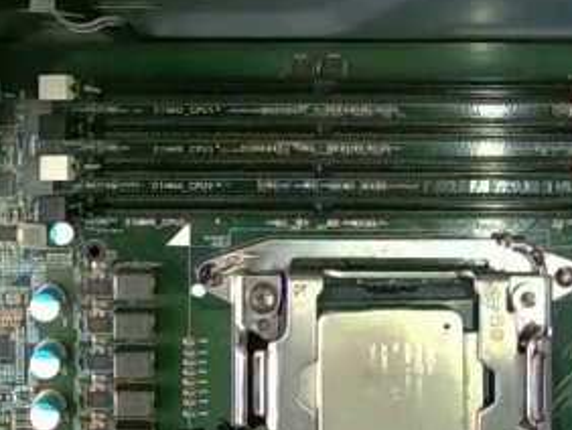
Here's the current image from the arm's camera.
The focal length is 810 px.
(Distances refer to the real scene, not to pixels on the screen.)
distance from pixel <520, 57> to pixel <554, 325>? Use a full sentence.
Answer:
The real-world distance between pixel <520, 57> and pixel <554, 325> is approximately 73 millimeters.
Compute the depth of pixel <554, 325> in camera coordinates. Use a full sentence.
Answer:
Seen from the camera, pixel <554, 325> lies at a depth of 236 millimeters.
Looking at this photo, what's the depth of pixel <23, 305>? Tell me briefly.
Answer:
The distance from the camera to pixel <23, 305> is 213 millimeters.
Distance of pixel <471, 337> from the lens? Tell me briefly.
Answer:
The camera is separated from pixel <471, 337> by 225 millimeters.
What's the depth to pixel <491, 108>? Tell me briefly.
Answer:
Pixel <491, 108> sits 225 millimeters from the camera.
Looking at this photo, what's the depth of pixel <520, 57>? Use a full sentence.
Answer:
From the viewpoint of this photo, pixel <520, 57> is 225 millimeters away.
